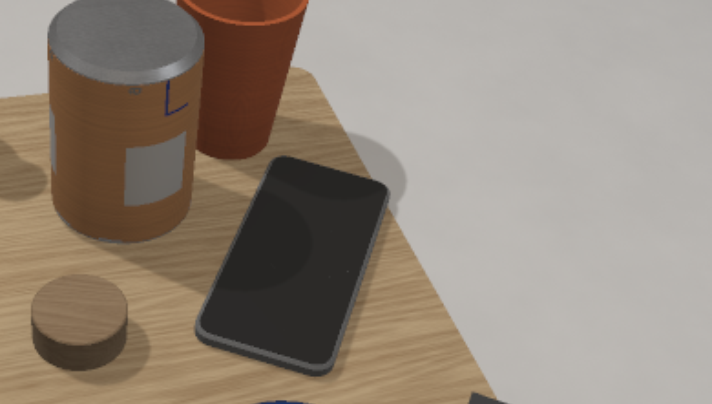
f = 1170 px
camera range to the cylinder near (x=79, y=322) (m) = 0.531
camera range to the can near (x=123, y=114) (m) = 0.539
camera range to the phone near (x=294, y=267) (m) = 0.597
camera range to the cup near (x=241, y=48) (m) = 0.601
camera range to pixel (x=141, y=119) (m) = 0.543
